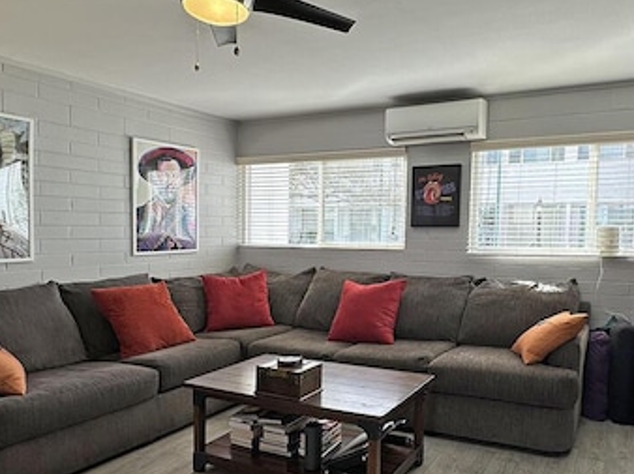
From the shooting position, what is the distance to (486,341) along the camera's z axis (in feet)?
11.9

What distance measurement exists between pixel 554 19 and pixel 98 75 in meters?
3.08

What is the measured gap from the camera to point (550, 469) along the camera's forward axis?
2.64m

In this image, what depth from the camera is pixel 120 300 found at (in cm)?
381

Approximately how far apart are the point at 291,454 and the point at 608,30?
2.78 meters

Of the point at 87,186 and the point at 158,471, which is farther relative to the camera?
the point at 87,186

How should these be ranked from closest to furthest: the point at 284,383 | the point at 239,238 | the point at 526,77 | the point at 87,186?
1. the point at 284,383
2. the point at 526,77
3. the point at 87,186
4. the point at 239,238

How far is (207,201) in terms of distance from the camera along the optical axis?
17.6ft

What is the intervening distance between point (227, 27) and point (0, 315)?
2.10 metres

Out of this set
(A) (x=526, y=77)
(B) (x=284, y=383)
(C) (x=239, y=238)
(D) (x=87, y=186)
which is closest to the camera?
(B) (x=284, y=383)

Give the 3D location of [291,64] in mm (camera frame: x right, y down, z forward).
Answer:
(-119, -1087, 3676)

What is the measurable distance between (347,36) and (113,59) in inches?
61.6

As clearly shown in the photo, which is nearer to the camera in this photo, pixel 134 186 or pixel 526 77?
pixel 526 77

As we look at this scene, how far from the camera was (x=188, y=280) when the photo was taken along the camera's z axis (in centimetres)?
461

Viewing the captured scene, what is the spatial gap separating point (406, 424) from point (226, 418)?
52.0 inches

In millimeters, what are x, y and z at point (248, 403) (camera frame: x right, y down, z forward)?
(-313, 820, 2649)

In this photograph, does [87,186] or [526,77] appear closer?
[526,77]

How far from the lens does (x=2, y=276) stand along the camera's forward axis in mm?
3932

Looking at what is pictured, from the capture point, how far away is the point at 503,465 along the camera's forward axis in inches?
108

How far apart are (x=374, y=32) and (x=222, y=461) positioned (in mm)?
2405

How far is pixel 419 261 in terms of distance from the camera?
4.52 m

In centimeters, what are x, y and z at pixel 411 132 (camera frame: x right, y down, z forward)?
(78, -81, 426)

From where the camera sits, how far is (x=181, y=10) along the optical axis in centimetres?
292
